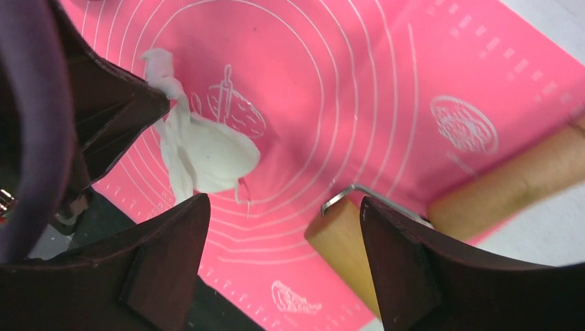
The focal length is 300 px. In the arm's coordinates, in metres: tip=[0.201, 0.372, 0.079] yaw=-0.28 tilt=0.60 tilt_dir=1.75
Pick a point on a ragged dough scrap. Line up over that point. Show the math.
Ragged dough scrap: pixel (210, 153)
Spot straight below the gripper: (313, 159)
Offset right in the picture: about -0.079 m
Offset up in the picture: about -0.002 m
Picture right, in the arm's axes = (cos(yaw), sin(yaw)) = (cos(-0.28), sin(-0.28)) = (0.961, -0.276)
Picture up, in the arm's axes = (-sin(yaw), cos(yaw)) = (0.276, 0.961)
Move = offset right * picture right + offset up * picture up = -0.079 * (0.961, -0.276) + (-0.002) * (0.276, 0.961) = (-0.076, 0.020) m
Target = tip + move = (0.201, 0.372) + (-0.076, 0.020) = (0.125, 0.392) m
Length of the move = sqrt((-0.076)^2 + 0.020^2) = 0.079 m
Lined up before the move (within 0.02 m)? 0.079 >= 0.02, so no
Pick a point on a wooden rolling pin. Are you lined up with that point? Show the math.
Wooden rolling pin: pixel (545, 170)
Spot straight below the gripper: (313, 159)
Offset right in the picture: about 0.126 m
Offset up in the picture: about 0.013 m (measured parallel to the ground, though from here the point appears below the landing spot)
Picture right, in the arm's axes = (cos(yaw), sin(yaw)) = (cos(-0.28), sin(-0.28)) = (0.961, -0.276)
Picture up, in the arm's axes = (-sin(yaw), cos(yaw)) = (0.276, 0.961)
Move = offset right * picture right + offset up * picture up = 0.126 * (0.961, -0.276) + 0.013 * (0.276, 0.961) = (0.125, -0.022) m
Target = tip + move = (0.201, 0.372) + (0.125, -0.022) = (0.326, 0.350) m
Length of the move = sqrt(0.125^2 + (-0.022)^2) = 0.127 m
Lined up (within 0.02 m)? 0.127 >= 0.02, so no
